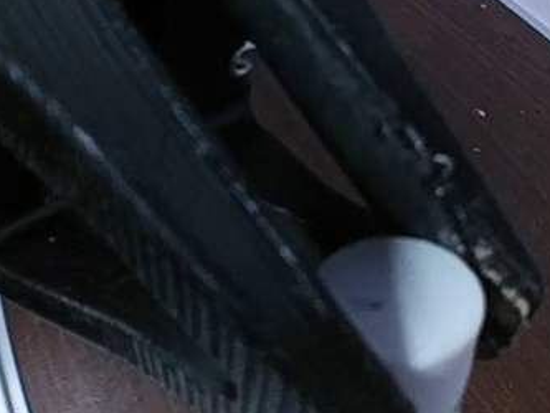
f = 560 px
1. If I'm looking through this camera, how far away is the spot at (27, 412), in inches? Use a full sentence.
Measured from the camera, the spot at (27, 412) is 16.5 inches away.
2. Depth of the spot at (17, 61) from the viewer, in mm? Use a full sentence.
The z-distance from the camera to the spot at (17, 61) is 38 millimeters.
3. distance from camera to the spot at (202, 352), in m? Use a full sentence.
Measured from the camera, the spot at (202, 352) is 0.045 meters away.
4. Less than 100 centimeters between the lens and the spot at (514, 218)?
Yes
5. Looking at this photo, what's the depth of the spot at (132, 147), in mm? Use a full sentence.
Relative to the camera, the spot at (132, 147) sits at a depth of 40 millimeters.
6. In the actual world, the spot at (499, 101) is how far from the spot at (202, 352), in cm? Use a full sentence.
The distance from the spot at (499, 101) to the spot at (202, 352) is 61.0 centimeters.
